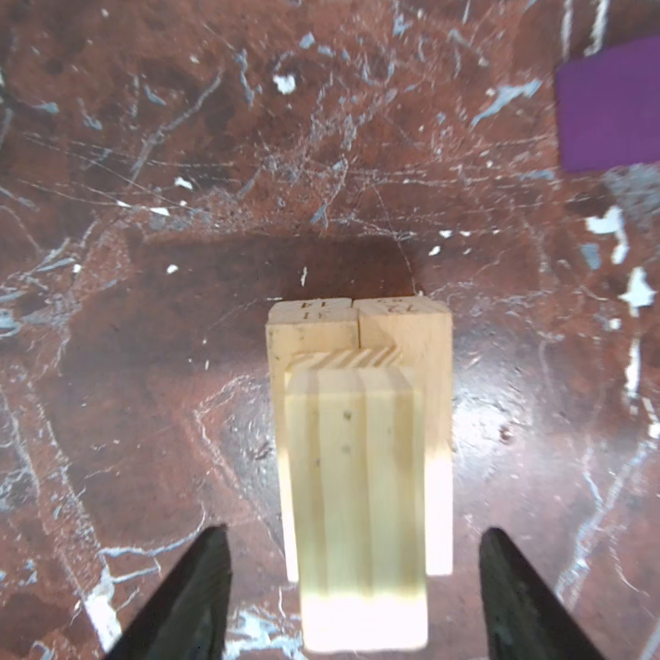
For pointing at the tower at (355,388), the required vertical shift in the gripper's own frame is up.
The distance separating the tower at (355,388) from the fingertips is 3 centimeters.
